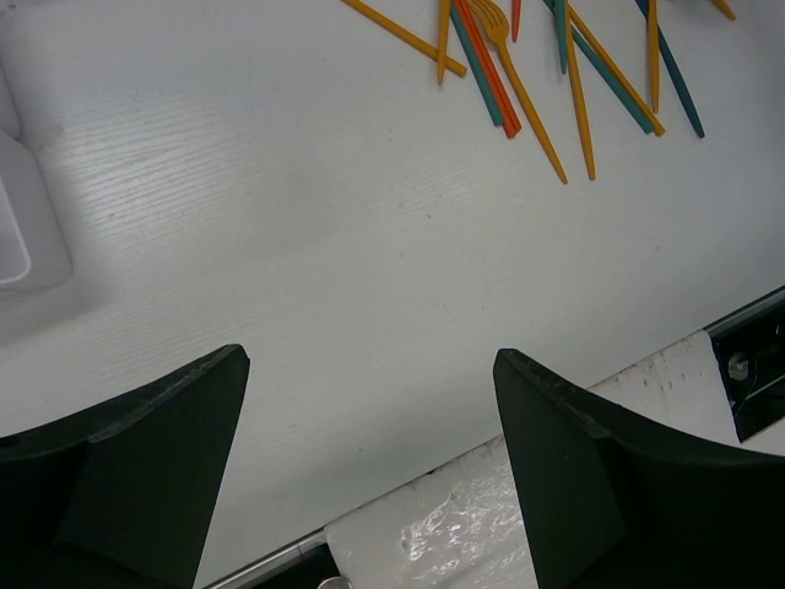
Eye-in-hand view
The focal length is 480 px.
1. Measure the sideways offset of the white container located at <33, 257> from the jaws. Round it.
That's 7 inches to the left.
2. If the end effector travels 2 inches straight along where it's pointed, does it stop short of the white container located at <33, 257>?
Yes.
